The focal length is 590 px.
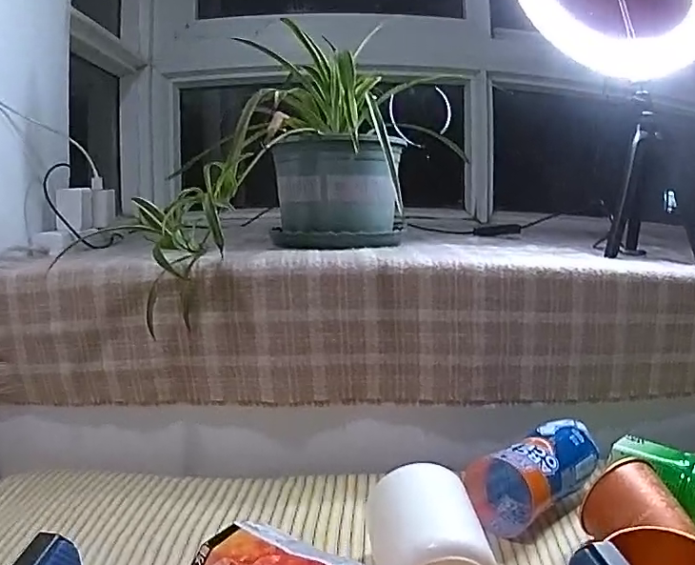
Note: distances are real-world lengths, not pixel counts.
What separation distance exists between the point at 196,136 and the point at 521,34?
0.751 meters

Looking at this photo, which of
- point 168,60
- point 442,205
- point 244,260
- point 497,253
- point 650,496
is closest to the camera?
point 650,496

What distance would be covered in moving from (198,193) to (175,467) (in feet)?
0.859

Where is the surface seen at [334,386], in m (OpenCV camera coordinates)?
(-0.011, 0.092, 0.519)

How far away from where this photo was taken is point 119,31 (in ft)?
3.629

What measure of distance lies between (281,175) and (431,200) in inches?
28.50

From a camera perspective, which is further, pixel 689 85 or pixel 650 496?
pixel 689 85

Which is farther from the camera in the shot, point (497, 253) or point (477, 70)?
point (477, 70)

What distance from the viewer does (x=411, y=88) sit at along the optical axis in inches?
49.12

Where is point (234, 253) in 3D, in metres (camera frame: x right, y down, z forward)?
(-0.104, -0.028, 0.540)

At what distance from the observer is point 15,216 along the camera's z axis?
616mm

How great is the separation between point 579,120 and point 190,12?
2.931 feet

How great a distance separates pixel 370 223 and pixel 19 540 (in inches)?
17.65

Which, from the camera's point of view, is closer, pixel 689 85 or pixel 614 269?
pixel 614 269

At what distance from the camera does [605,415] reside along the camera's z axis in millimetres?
536

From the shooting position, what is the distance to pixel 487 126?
1.230 m

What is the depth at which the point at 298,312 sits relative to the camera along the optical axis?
508 mm

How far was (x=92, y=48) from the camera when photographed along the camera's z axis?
0.887 metres

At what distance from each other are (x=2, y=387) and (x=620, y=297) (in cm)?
60.9

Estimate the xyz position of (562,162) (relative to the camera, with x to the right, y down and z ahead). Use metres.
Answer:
(0.490, -0.287, 1.273)

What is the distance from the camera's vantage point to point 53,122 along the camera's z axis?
0.715 m

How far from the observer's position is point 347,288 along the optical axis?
50.8 centimetres

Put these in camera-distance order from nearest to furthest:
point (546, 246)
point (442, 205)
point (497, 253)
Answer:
point (497, 253), point (546, 246), point (442, 205)
